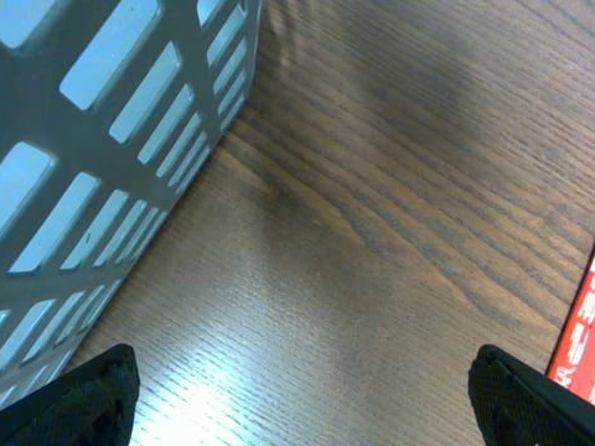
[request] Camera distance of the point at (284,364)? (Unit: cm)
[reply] Around 22.8 cm.
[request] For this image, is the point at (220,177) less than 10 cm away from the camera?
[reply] No.
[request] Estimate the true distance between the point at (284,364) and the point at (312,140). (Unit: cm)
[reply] Around 13.3 cm.
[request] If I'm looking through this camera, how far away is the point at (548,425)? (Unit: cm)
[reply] Around 6.6 cm.
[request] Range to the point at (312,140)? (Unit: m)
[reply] Around 0.245 m.
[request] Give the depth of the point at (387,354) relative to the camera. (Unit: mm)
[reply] Around 231 mm.
